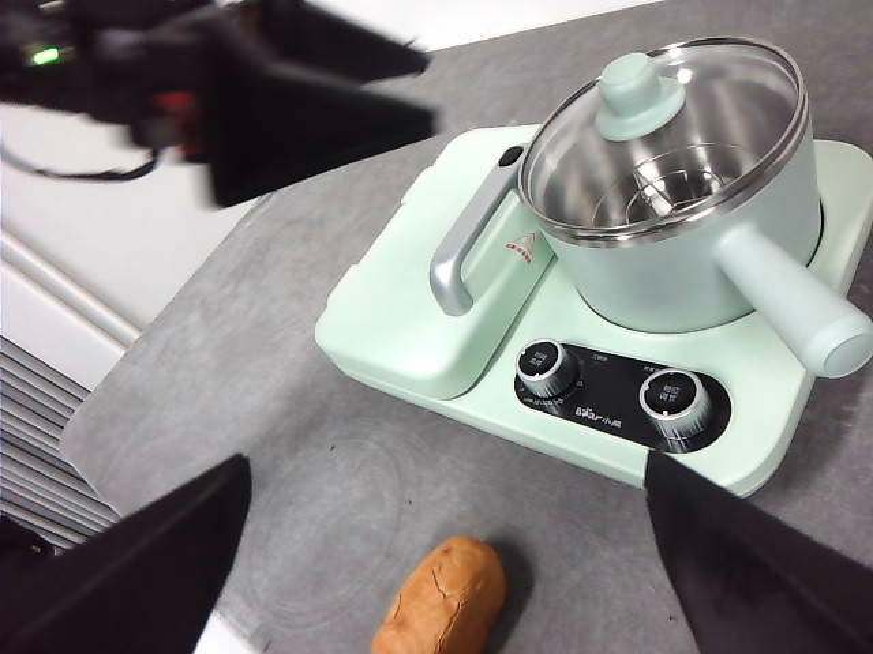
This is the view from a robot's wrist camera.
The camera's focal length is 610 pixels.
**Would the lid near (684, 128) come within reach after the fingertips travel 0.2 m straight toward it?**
no

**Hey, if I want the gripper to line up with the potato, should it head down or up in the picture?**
down

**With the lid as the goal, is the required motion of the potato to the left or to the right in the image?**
right

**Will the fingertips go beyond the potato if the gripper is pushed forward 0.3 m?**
yes

